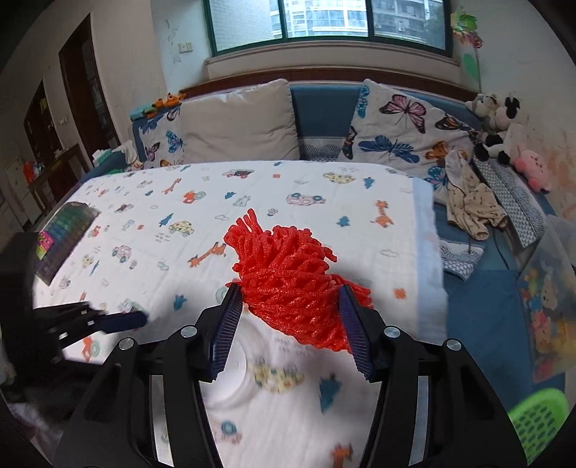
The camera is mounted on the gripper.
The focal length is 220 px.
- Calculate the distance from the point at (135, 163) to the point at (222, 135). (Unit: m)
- 0.976 m
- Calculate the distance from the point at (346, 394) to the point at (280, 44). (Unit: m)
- 1.886 m
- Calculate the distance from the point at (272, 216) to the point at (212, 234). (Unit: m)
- 0.081 m
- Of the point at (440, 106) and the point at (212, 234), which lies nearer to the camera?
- The point at (212, 234)
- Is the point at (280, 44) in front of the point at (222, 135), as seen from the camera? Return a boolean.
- False
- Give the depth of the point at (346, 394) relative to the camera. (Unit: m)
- 0.132 m
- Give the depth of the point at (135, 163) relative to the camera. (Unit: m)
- 1.362 m
